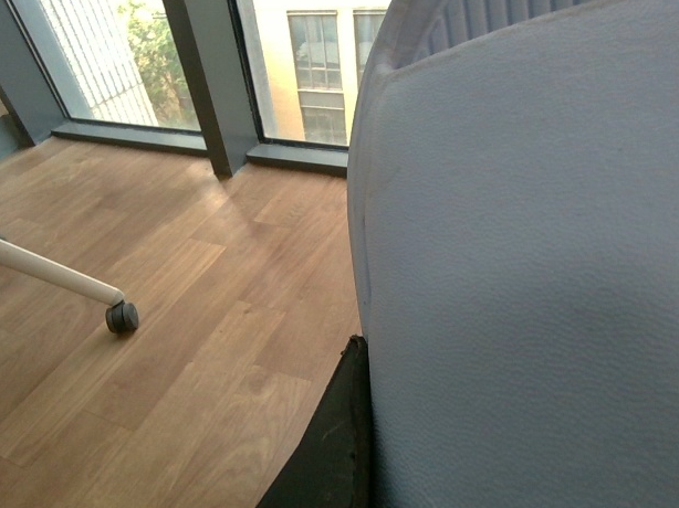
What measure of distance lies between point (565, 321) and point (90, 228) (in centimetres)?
128.2

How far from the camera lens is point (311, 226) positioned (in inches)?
40.58

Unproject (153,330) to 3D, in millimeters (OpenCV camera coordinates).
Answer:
(-353, 146, 828)

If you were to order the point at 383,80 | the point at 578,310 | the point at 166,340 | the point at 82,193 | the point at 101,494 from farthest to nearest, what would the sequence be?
the point at 82,193 > the point at 166,340 > the point at 101,494 > the point at 383,80 > the point at 578,310

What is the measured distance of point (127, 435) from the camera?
66.2cm

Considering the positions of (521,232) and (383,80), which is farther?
(383,80)

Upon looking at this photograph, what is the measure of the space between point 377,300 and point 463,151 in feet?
0.092

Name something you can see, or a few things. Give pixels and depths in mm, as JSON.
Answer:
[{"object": "castor", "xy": [119, 316], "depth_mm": 827}, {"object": "shoe", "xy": [522, 264], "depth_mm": 62}]

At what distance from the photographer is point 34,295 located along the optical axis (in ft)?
3.147

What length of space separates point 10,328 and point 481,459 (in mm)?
1080

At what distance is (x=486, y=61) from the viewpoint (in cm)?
7.2

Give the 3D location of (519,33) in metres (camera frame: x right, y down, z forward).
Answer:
(0.029, -0.036, 0.071)

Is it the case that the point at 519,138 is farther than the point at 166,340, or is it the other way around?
the point at 166,340

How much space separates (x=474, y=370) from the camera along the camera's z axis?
2.55 inches

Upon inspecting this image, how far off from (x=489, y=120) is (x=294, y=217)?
3.331 feet

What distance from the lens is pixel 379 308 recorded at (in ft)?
0.246

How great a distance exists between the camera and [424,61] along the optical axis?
79 mm

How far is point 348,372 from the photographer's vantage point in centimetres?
6.5
